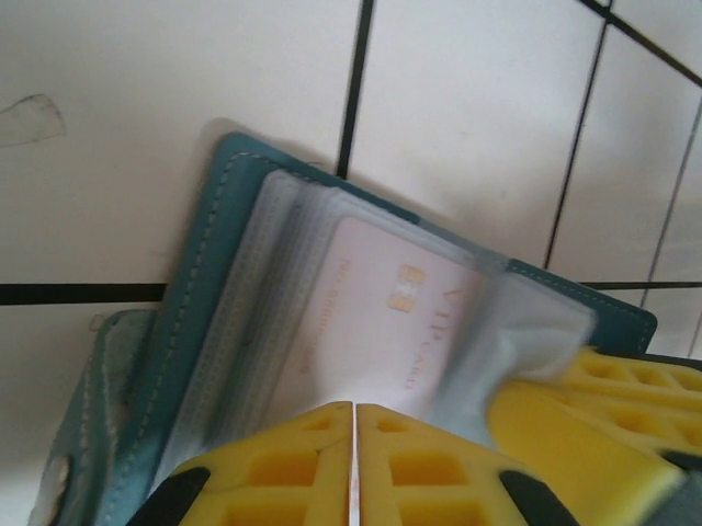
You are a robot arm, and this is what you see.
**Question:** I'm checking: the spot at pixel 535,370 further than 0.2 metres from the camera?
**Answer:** No.

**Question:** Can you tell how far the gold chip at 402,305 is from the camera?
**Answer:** Roughly 0.108 metres.

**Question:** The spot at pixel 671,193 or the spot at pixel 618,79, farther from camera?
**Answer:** The spot at pixel 671,193.

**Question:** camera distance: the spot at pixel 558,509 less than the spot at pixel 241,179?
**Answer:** Yes.

